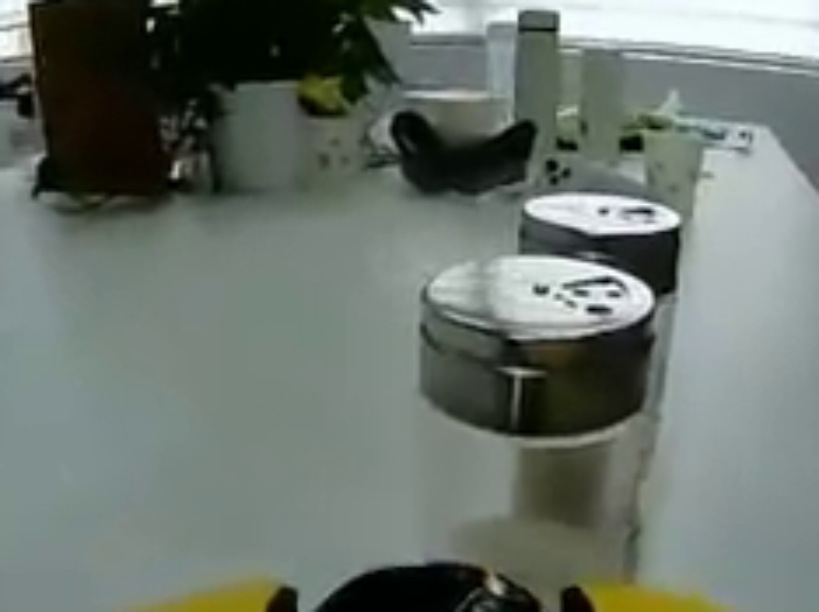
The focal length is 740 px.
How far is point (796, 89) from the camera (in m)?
1.97
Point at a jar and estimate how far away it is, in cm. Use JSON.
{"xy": [533, 337], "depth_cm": 14.2}
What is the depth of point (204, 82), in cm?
78.5
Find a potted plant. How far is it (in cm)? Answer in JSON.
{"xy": [267, 5], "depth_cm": 78.0}
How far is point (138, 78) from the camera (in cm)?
77.5
